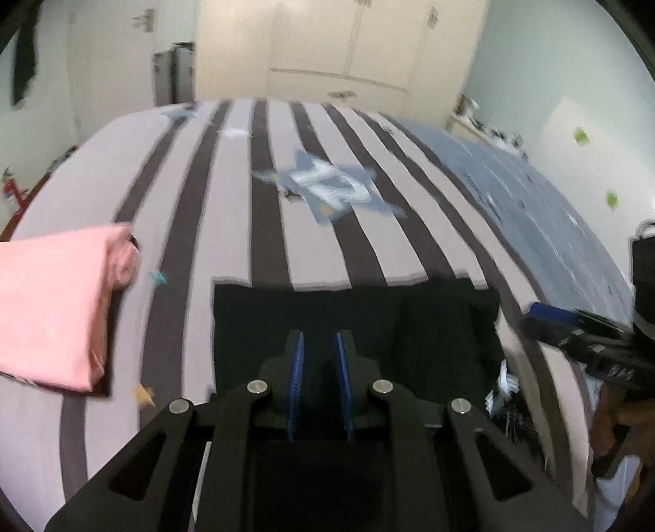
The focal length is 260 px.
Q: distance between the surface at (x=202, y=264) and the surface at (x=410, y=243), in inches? Straight line: 9 in.
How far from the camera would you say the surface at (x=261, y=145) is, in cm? I'd estimate 40 cm.
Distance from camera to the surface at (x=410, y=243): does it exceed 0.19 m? yep
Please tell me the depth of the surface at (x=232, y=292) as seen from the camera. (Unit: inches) The surface at (x=232, y=292) sits about 8 in away.
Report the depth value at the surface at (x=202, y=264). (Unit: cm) 23 cm from the camera.
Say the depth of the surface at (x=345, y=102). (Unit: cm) I'd say 118 cm.
